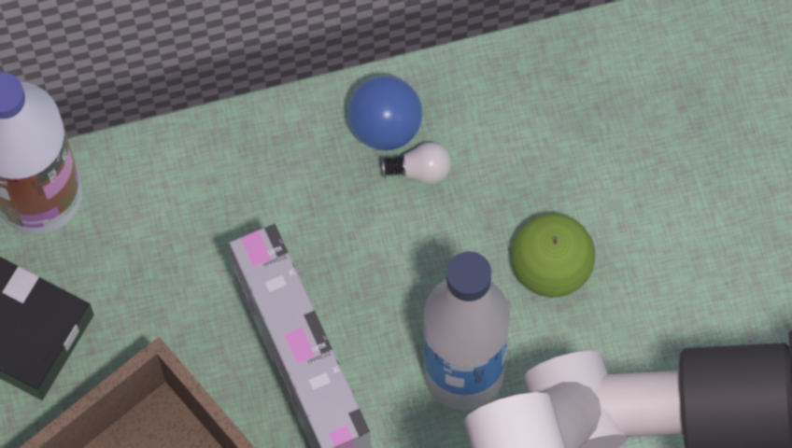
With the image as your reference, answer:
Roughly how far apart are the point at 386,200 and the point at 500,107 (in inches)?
4.56

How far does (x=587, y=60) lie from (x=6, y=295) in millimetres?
482

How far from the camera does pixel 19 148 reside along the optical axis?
6.546 ft

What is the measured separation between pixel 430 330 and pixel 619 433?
201mm

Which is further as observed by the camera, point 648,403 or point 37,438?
point 37,438

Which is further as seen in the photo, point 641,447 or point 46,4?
point 46,4

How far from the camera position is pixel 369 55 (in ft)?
8.854

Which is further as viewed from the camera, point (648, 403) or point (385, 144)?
point (385, 144)

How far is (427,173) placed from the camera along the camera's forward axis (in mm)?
2127

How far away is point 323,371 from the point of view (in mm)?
2006

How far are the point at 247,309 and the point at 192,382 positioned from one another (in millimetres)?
114

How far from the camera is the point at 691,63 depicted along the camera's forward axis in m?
2.183

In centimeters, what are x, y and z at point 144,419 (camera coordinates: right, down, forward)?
(-18.6, 14.5, 208.7)

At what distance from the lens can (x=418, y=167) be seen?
2.128 meters

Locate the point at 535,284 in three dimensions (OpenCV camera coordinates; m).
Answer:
(0.103, 0.044, 2.082)

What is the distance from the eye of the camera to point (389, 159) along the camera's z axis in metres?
2.136

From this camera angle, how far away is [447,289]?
190.6 centimetres
